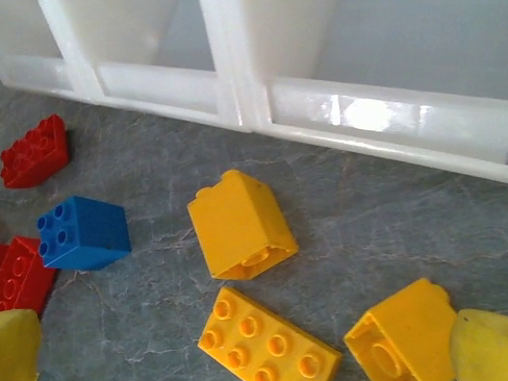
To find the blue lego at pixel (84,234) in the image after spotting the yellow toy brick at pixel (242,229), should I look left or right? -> left
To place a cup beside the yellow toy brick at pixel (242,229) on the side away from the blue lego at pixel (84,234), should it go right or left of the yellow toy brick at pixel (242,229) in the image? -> right
